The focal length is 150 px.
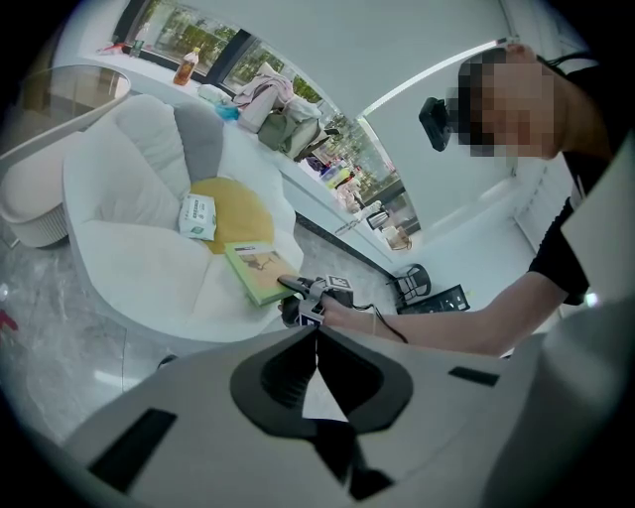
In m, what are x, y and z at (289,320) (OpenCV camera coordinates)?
(-0.062, 0.161, 0.332)

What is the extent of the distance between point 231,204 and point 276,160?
0.400m

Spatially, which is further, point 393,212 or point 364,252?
point 393,212

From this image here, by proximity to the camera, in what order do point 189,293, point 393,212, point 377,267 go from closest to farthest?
point 189,293, point 393,212, point 377,267

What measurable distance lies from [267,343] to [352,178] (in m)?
1.218

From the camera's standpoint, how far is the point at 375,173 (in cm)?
152.2

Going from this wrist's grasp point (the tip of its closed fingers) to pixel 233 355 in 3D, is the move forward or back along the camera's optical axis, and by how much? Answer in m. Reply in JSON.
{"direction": "back", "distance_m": 0.049}

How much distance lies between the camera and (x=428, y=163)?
100.5 centimetres

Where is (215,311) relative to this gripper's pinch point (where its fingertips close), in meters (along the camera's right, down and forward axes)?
(-0.228, 0.075, 0.174)

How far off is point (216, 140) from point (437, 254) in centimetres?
302.0

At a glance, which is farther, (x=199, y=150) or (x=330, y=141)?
(x=330, y=141)

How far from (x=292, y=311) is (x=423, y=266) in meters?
2.877

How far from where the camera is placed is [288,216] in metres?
0.763

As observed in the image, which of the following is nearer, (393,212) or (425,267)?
(393,212)

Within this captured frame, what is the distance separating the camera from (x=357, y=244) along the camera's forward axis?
1.608 metres

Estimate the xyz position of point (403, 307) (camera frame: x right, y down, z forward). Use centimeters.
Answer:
(141.7, 87.4, 213.5)

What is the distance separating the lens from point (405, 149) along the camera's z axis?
0.913 meters

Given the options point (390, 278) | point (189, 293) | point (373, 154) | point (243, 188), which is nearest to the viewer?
point (189, 293)

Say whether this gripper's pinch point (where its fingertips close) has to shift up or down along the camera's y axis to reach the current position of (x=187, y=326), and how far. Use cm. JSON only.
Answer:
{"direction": "down", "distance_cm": 8.8}

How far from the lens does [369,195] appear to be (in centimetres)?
152.2

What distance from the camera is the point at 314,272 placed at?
43.37 inches

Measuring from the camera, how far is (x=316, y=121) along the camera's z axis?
24.35 inches

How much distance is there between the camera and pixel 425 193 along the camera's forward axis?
1293mm

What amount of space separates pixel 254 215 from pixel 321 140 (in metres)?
0.556

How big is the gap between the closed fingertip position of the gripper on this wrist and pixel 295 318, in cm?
24.2

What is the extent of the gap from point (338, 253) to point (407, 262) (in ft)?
4.714

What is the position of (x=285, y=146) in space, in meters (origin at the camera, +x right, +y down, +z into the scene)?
(-0.158, -0.559, 0.677)
